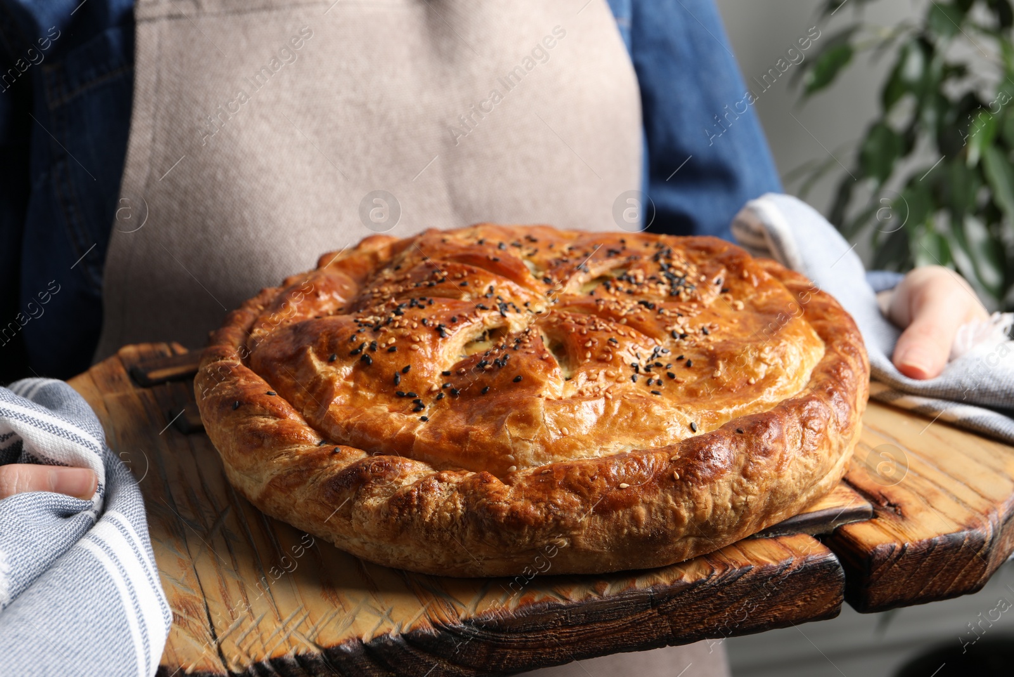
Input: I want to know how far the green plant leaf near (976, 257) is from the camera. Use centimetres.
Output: 85.9 cm.
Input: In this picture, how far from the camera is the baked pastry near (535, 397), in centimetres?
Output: 45.3 cm.
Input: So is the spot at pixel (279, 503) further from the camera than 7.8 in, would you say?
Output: Yes.
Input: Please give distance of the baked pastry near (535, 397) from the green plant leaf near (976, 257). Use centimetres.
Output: 53.3 cm.
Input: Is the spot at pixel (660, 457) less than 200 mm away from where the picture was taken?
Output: No.
